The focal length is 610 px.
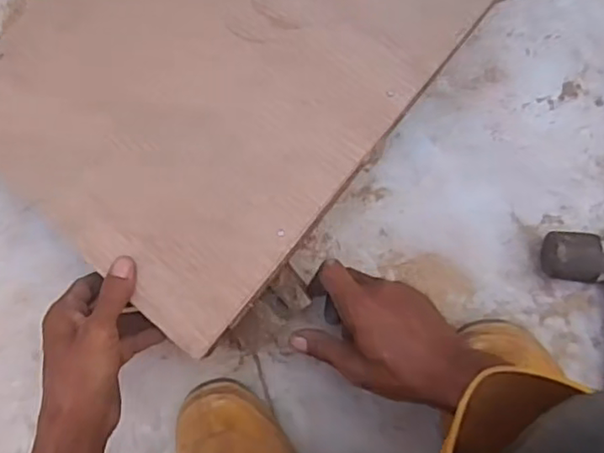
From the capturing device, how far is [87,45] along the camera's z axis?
0.471m

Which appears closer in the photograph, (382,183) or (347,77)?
(347,77)

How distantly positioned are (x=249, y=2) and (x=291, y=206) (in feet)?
0.540

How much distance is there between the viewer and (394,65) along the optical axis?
460mm

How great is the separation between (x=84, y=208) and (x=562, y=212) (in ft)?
1.285

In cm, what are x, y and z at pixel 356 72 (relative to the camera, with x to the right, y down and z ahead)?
(4.1, -11.8, 46.1)

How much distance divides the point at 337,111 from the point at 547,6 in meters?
0.219

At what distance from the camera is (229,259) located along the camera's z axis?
0.458 metres

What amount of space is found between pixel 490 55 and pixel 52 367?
431 mm

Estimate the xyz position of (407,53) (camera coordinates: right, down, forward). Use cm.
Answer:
(8.0, -13.3, 46.2)

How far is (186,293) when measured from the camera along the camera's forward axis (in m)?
0.455

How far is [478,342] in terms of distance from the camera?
49.7cm

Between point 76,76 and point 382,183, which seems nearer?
point 76,76

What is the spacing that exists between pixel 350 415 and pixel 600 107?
341 millimetres

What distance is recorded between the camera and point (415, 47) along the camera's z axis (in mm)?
463

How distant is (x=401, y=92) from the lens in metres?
0.460

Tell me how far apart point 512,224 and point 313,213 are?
7.45 inches

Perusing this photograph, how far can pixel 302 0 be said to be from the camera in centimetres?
46.2

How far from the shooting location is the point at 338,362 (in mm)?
482

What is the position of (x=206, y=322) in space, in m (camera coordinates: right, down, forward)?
(-0.071, 0.069, 0.452)

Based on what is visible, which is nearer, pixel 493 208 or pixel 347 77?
pixel 347 77
